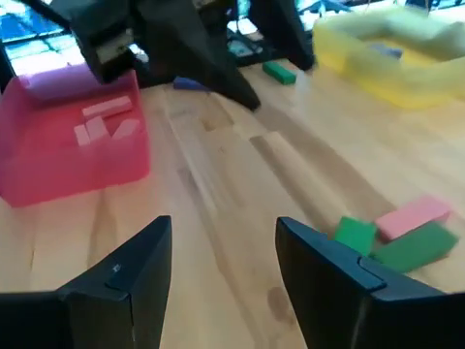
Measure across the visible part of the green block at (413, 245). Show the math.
Physical size: about 2.8 cm
Edge pixels: (407, 232), (423, 264)
Size in pixels = sqrt((423 - 407)^2 + (264 - 232)^2) = 36 px
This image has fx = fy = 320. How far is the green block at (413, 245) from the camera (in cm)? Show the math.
Distance from the camera = focal length * physical size / size in pixels = 320 * 2.8 / 36 = 24.9 cm
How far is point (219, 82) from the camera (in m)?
0.189
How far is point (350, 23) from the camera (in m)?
0.618
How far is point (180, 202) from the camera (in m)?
0.341
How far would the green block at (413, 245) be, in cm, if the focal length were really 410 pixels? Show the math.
Distance from the camera = focal length * physical size / size in pixels = 410 * 2.8 / 36 = 31.9 cm
